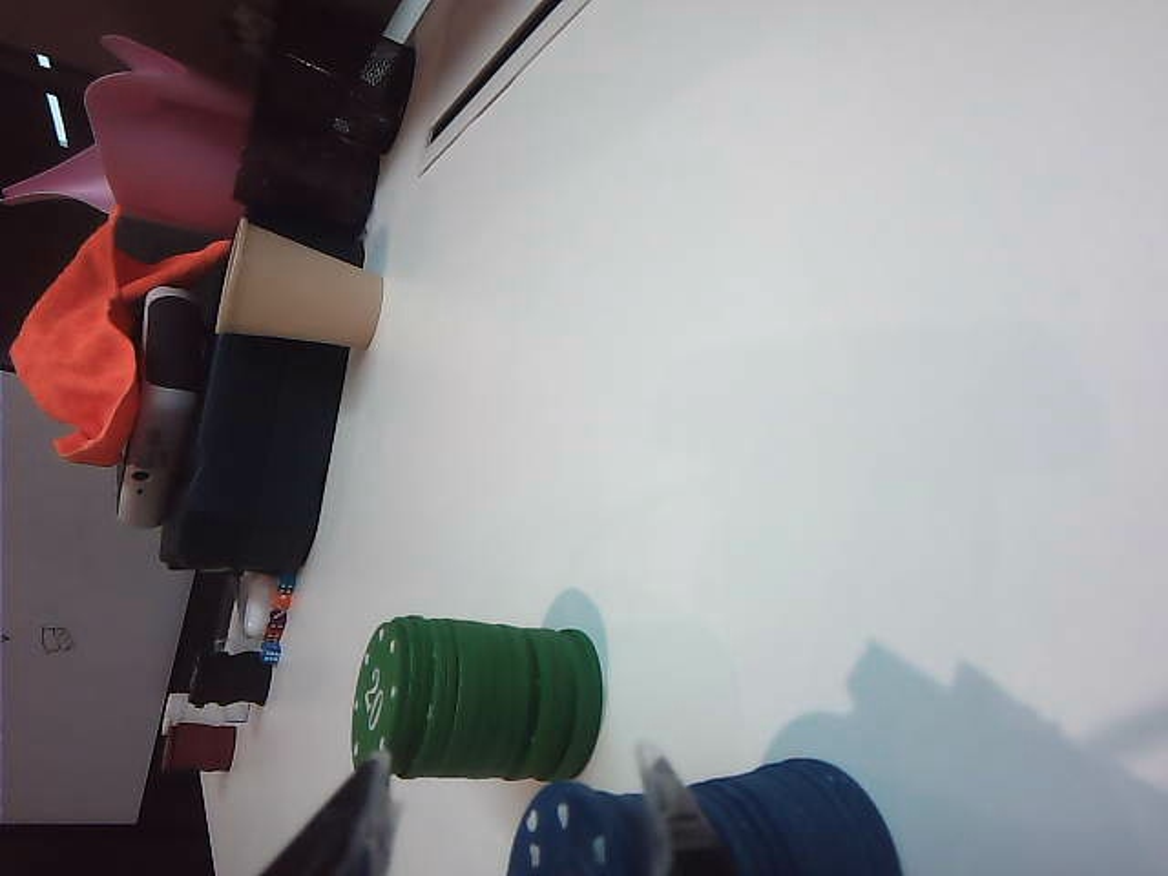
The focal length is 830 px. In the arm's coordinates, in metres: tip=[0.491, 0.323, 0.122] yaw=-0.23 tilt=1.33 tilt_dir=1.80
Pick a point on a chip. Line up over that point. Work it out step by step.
Chip: pixel (568, 842)
Spot straight below the gripper: (947, 802)
Error right in the picture ≈ -0.023 m
Error up in the picture ≈ -0.006 m
Picture right, in the arm's axes = (cos(yaw), sin(yaw)) = (cos(-0.23), sin(-0.23)) = (0.974, -0.228)
Picture up, in the arm's axes = (-sin(yaw), cos(yaw)) = (0.228, 0.974)
Move = error right × picture right + error up × picture up = -0.023 × (0.974, -0.228) + (-0.006) × (0.228, 0.974) = (-0.024, -0.001) m
New position = tip + move = (0.491, 0.323) + (-0.024, -0.001) = (0.467, 0.322) m
Length of the move = √((-0.024)² + (-0.001)²) = 0.024 m
Lined up already (within 0.02 m)? 0.024 ≥ 0.02, so no
